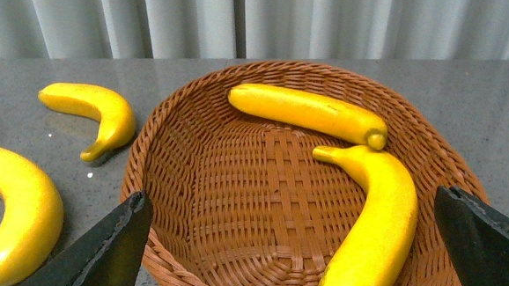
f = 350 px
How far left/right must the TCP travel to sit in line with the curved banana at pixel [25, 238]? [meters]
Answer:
Around 0.17 meters to the left.
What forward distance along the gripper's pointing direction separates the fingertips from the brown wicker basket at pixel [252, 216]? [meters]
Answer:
That'd be 0.14 meters.
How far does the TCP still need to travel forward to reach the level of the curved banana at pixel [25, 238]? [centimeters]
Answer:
I'd say 10 centimeters.
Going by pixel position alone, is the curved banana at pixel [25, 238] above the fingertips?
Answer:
No.
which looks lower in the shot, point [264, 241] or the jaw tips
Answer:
In the shot, point [264, 241] appears lower than the jaw tips.
